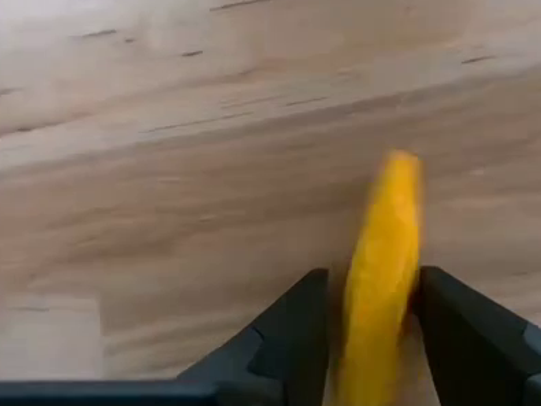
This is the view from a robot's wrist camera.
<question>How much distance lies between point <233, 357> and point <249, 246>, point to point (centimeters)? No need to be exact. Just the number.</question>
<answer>5</answer>
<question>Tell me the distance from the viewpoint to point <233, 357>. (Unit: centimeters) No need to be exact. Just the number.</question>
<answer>6</answer>
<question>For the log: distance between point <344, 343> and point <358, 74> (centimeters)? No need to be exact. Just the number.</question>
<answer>7</answer>
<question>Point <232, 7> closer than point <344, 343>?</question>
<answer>nope</answer>
